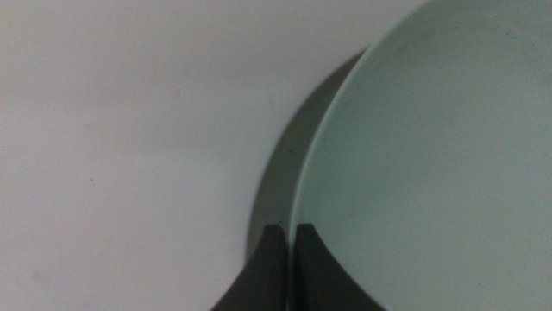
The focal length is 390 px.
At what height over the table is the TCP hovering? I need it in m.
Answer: 0.040
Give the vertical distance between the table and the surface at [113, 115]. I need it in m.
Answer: 0.000
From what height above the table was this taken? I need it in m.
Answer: 0.152
